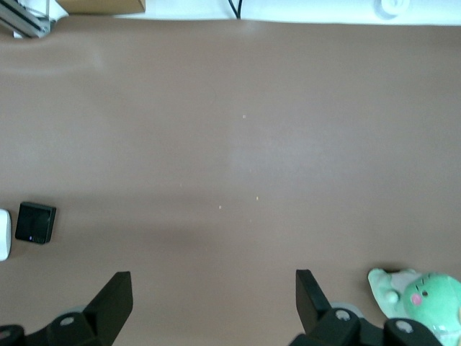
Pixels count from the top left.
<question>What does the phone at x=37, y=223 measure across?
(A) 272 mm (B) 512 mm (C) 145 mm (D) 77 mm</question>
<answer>(D) 77 mm</answer>
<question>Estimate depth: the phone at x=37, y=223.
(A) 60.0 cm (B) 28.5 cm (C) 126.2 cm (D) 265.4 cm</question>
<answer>(A) 60.0 cm</answer>
